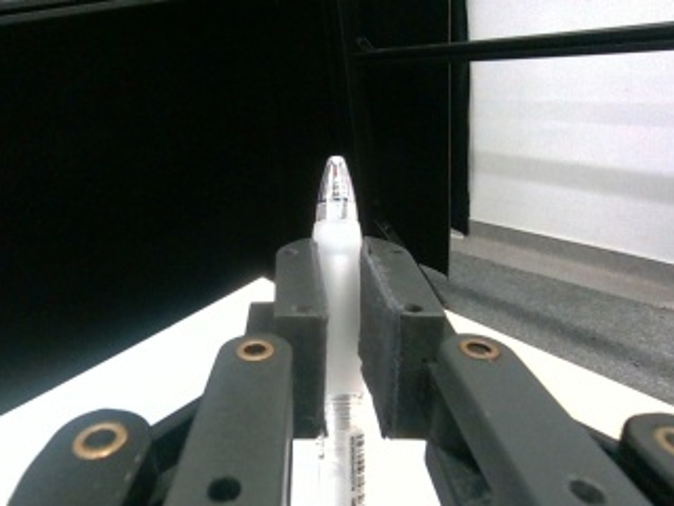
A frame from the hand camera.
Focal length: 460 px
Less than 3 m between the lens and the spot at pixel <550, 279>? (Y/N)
Y
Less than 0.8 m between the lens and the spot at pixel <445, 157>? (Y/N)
N
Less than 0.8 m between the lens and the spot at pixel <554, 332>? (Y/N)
N
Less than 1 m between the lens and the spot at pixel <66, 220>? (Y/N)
Y
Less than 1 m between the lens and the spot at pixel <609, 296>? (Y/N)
N
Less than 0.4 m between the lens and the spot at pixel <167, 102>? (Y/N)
N
